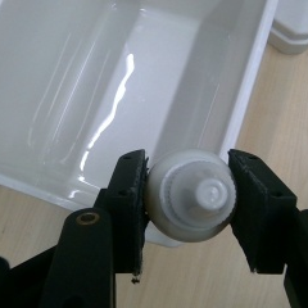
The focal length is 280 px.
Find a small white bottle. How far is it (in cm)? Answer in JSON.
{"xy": [190, 195], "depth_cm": 7.7}
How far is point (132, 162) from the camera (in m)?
0.096
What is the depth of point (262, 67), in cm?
30.9
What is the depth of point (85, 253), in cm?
5.8
